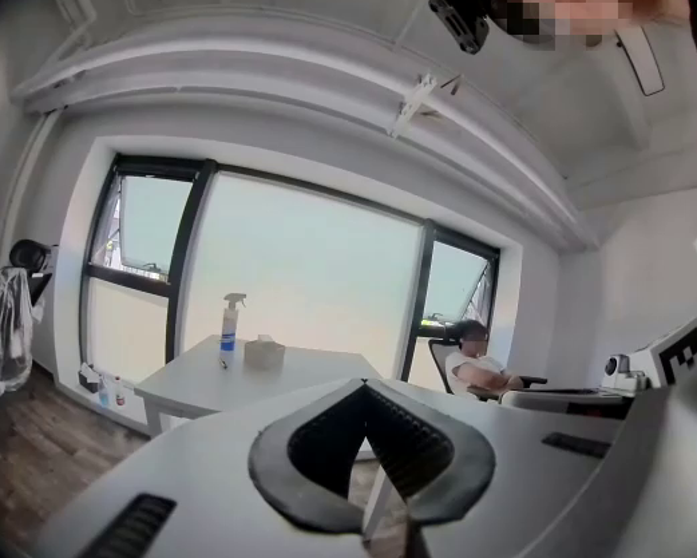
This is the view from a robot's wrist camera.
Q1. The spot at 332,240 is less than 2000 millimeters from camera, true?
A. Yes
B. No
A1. A

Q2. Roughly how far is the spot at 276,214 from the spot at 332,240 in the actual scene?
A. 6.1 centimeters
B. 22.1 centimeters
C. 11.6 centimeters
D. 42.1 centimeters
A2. D

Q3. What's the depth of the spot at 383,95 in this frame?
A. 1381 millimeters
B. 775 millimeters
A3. B

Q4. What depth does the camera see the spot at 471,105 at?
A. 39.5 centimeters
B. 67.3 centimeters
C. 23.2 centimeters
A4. B

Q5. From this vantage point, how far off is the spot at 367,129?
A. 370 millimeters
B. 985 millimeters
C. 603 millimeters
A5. B

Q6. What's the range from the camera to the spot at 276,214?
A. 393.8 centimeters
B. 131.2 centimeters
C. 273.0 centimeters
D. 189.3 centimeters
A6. B

